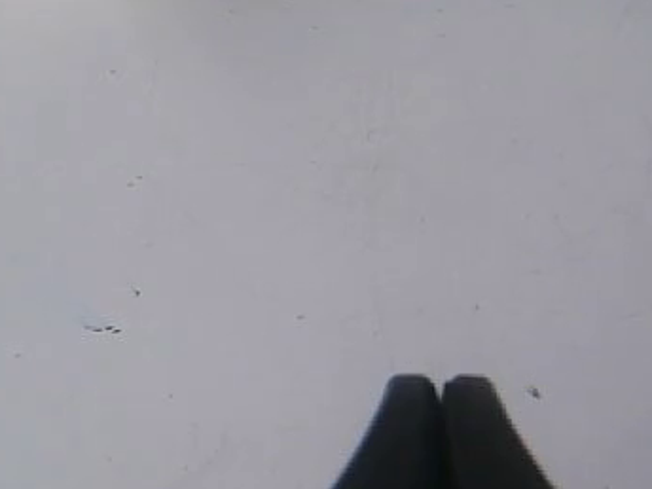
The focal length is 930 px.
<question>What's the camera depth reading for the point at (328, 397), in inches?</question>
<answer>That's 11.2in.</answer>
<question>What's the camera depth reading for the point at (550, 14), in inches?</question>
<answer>That's 14.9in.</answer>
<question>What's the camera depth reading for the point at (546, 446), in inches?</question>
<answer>That's 9.9in.</answer>
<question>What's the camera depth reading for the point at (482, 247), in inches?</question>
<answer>That's 12.0in.</answer>
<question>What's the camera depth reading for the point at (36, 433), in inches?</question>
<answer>That's 12.1in.</answer>
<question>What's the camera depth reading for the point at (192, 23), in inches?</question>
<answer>That's 17.8in.</answer>
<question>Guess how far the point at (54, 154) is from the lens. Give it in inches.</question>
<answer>16.1in.</answer>
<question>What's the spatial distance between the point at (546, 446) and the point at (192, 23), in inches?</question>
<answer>It comes to 11.2in.</answer>
